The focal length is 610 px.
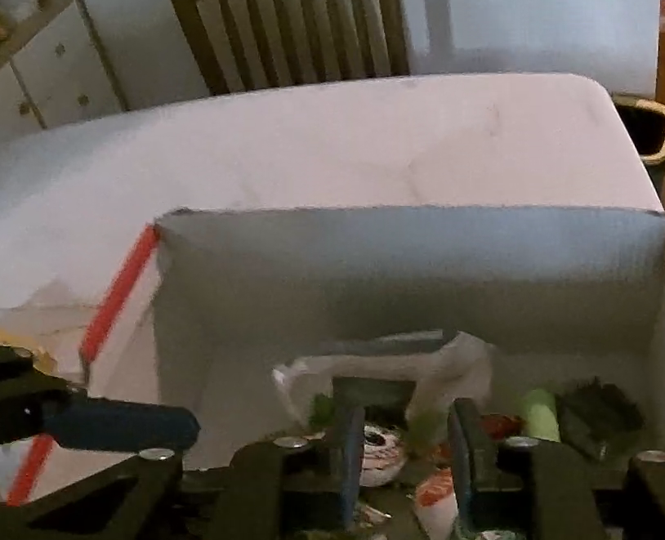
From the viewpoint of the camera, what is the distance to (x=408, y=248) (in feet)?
0.991

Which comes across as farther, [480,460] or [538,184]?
[538,184]

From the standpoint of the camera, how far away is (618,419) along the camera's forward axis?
0.877 feet

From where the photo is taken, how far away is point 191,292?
36.8 cm

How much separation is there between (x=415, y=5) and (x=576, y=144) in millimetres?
861

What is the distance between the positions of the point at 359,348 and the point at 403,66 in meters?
0.974

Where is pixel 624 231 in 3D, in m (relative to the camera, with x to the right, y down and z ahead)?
(0.133, -0.018, 0.258)

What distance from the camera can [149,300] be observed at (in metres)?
0.327

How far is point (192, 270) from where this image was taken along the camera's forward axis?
0.353m

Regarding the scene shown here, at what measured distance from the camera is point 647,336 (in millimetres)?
295

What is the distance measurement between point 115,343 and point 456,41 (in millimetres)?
1144

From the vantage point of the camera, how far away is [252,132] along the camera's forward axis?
583 millimetres

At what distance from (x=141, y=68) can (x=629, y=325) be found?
53.51 inches

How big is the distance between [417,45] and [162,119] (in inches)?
30.77

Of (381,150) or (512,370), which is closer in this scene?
(512,370)

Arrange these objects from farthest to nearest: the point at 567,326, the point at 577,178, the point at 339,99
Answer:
the point at 339,99, the point at 577,178, the point at 567,326

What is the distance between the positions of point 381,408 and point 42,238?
0.413m

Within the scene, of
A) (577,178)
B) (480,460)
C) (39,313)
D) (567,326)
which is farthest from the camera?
(39,313)

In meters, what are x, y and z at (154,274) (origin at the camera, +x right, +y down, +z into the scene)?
(-0.100, 0.003, 0.333)

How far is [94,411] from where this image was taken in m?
0.196

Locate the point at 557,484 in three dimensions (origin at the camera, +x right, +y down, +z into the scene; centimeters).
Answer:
(3.1, 3.0, 7.7)

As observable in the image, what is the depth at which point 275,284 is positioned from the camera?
34.5 cm

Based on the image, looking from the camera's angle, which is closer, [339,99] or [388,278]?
[388,278]
